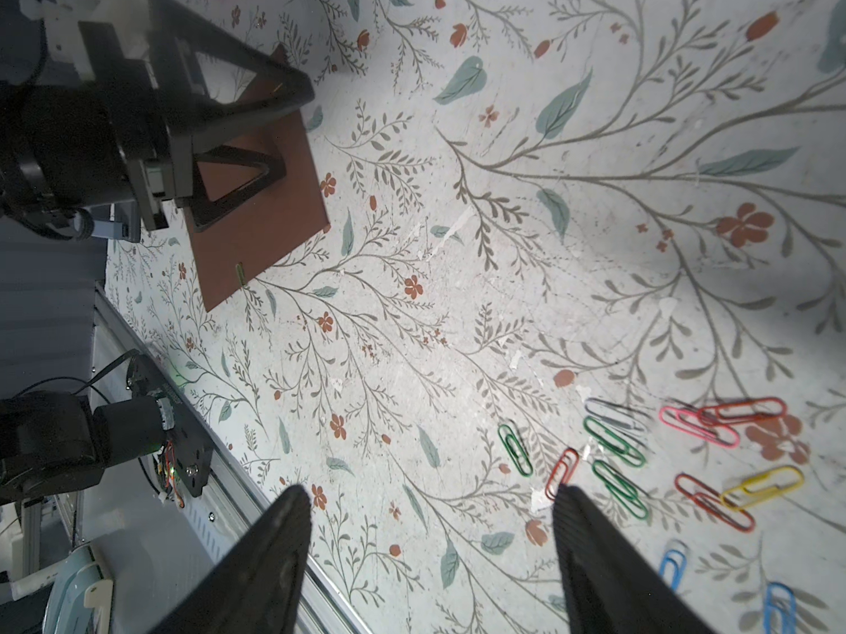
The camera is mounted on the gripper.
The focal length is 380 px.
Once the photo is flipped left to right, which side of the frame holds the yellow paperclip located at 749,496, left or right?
Left.
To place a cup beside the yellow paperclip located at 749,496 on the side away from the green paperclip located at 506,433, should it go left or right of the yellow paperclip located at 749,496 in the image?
Right.
